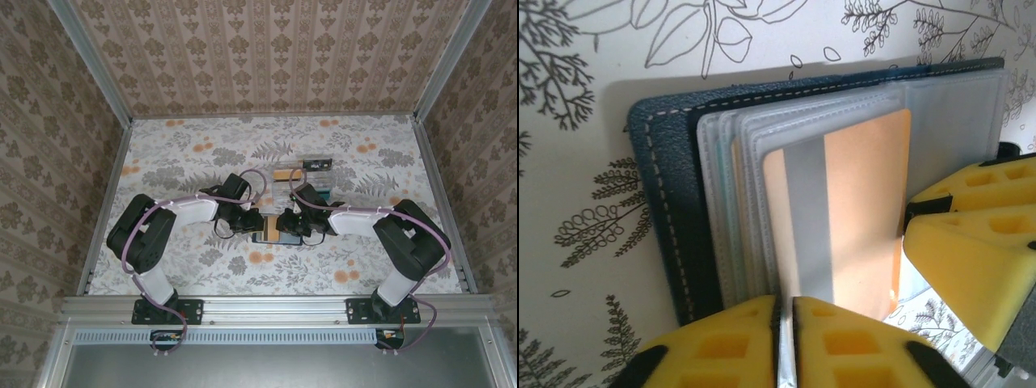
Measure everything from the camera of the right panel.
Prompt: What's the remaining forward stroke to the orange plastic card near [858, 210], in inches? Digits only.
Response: 0.7

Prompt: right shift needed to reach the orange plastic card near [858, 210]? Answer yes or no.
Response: yes

